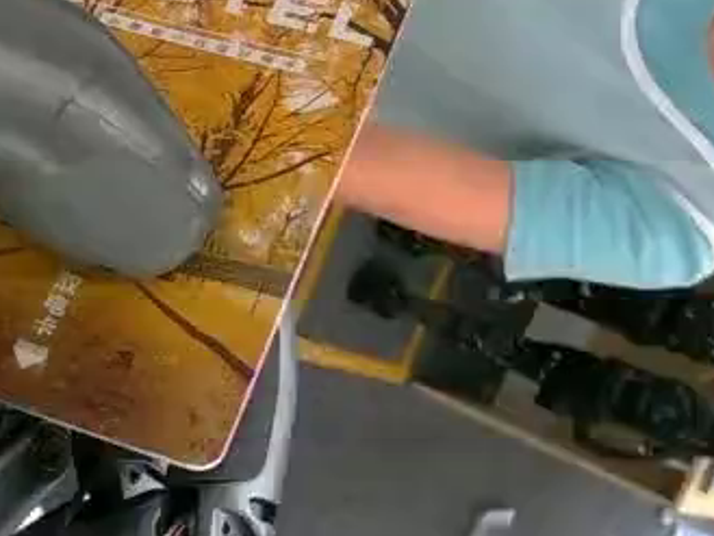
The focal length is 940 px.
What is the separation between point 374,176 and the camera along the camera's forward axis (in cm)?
72.8

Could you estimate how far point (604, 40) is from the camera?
766mm

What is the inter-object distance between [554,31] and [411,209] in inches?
6.98

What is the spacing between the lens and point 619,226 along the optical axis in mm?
766

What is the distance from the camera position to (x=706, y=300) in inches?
82.55

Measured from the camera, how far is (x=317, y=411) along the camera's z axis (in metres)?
2.395

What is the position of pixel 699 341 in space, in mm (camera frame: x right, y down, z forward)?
(680, 158, 2048)

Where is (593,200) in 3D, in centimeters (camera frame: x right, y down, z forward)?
(17.4, -4.8, 76.5)

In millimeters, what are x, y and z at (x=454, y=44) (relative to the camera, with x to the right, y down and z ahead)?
(75, -183, 831)

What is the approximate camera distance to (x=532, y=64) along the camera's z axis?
2.610 feet

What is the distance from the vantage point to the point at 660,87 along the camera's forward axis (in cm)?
75.9

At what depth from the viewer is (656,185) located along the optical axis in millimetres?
769

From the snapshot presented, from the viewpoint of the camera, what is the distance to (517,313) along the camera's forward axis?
8.767 feet
